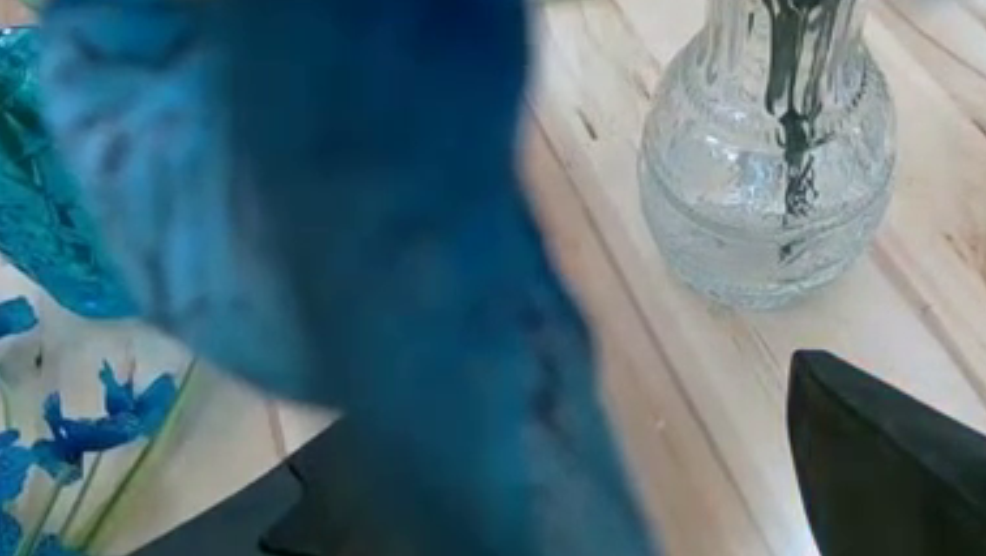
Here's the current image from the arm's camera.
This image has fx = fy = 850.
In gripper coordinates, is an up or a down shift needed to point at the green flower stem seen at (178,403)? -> Down.
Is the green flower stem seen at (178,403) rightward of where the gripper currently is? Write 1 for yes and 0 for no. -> 0
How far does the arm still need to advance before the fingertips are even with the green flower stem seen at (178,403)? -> Approx. 6.0 inches.
